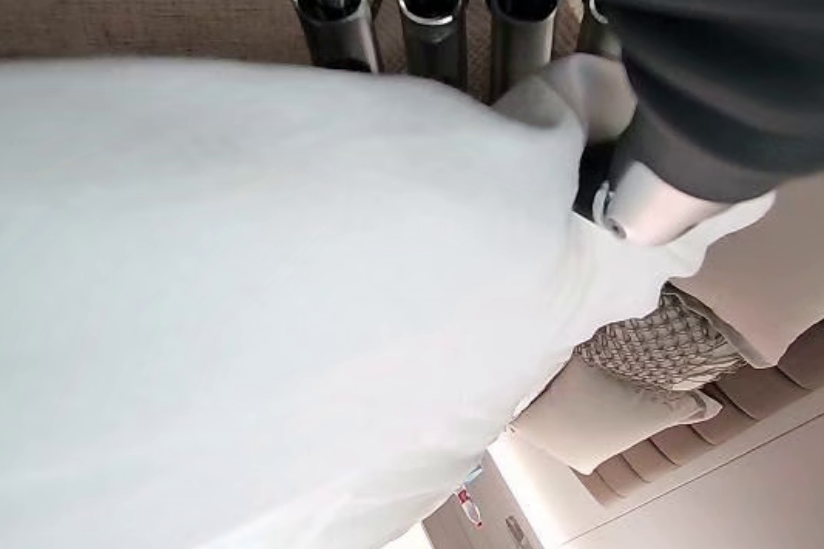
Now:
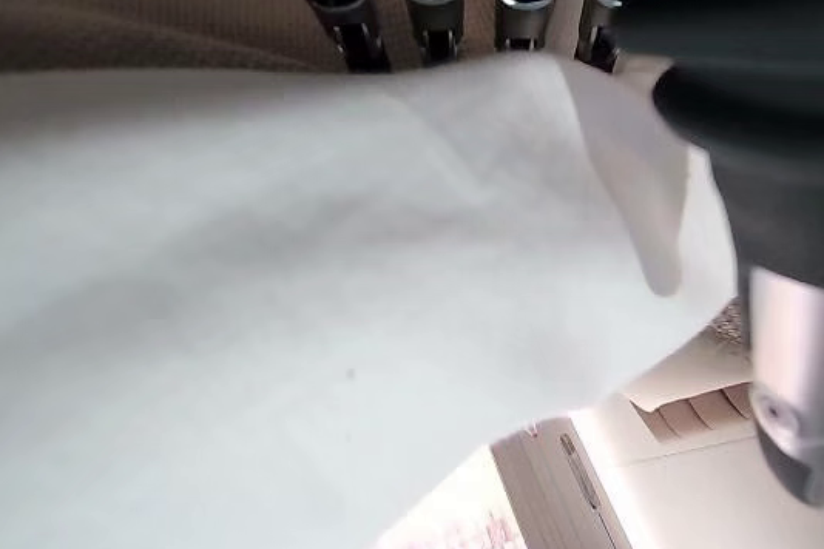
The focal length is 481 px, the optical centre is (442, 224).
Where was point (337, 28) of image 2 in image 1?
on the gripper
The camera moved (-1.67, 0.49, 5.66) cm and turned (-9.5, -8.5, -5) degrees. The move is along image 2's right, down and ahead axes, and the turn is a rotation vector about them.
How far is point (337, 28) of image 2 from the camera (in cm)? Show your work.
Match in image 1: it moves with the camera, so can't triangulate
Depth: about 11.9 cm
